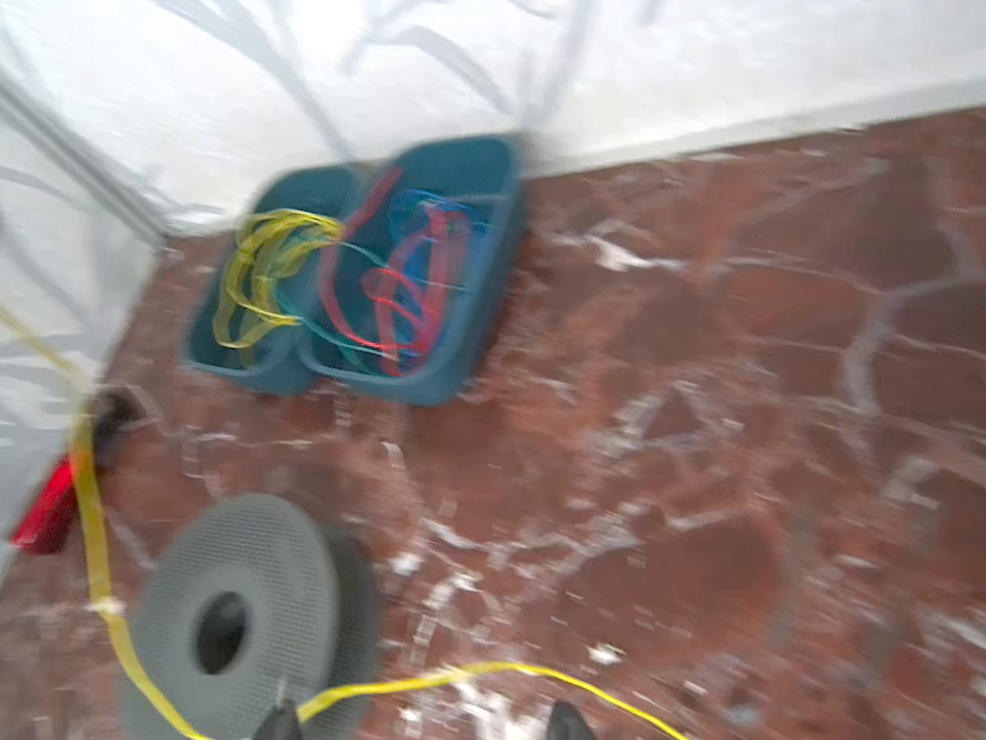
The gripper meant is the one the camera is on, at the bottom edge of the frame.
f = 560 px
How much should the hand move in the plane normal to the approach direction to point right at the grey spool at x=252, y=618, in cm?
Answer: It's 11.4 cm to the left and 21.9 cm down.
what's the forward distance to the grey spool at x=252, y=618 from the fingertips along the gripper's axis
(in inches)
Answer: That'd be 9.2 in.
